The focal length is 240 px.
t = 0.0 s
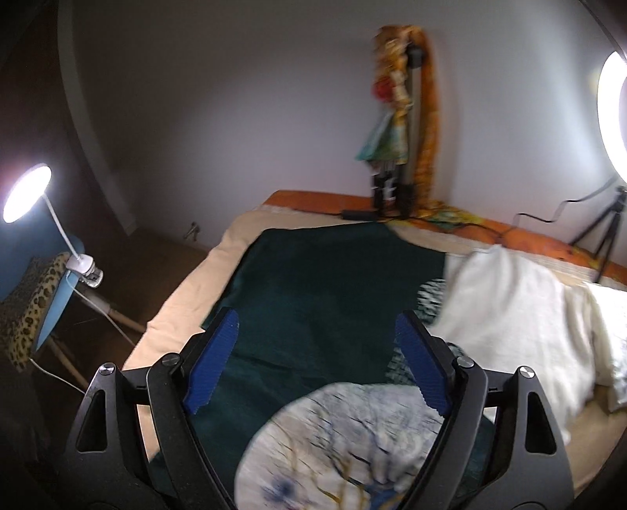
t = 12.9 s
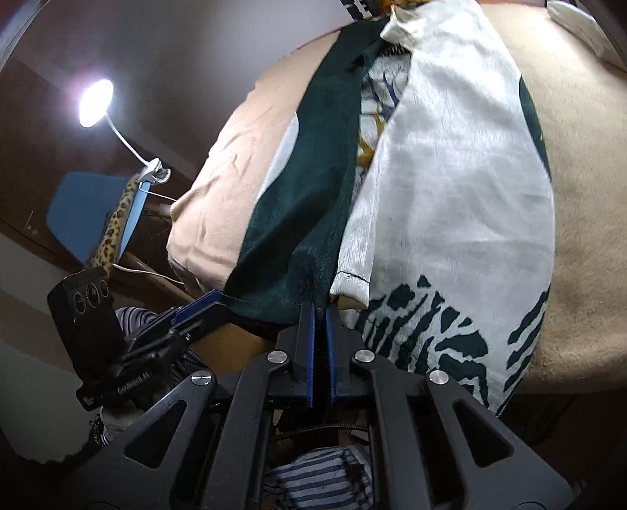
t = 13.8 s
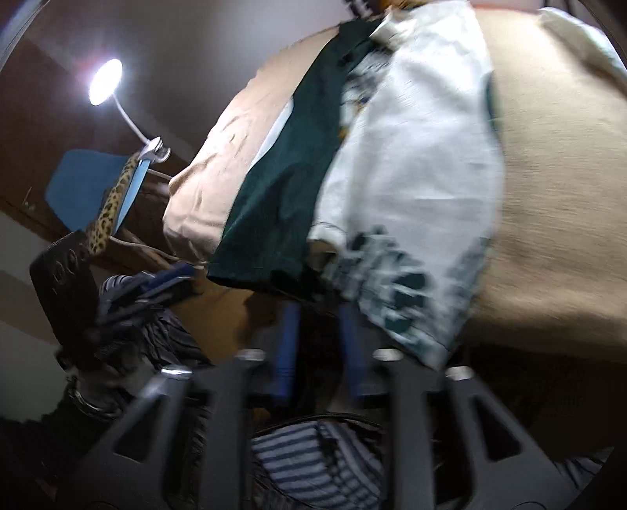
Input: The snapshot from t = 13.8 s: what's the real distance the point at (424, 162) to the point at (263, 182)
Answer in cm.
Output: 12.0 centimetres
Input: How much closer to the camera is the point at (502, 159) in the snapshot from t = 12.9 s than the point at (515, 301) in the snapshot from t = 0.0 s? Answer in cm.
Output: 16.0 centimetres
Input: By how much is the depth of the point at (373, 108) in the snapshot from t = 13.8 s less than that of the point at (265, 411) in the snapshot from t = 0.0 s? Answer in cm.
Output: 4.8 centimetres
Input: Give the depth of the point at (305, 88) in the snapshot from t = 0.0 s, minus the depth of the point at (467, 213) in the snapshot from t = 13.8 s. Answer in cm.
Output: 26.1 centimetres
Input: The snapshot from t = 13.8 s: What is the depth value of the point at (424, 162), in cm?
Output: 13.1 centimetres
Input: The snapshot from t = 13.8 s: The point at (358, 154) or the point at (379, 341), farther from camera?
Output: the point at (358, 154)
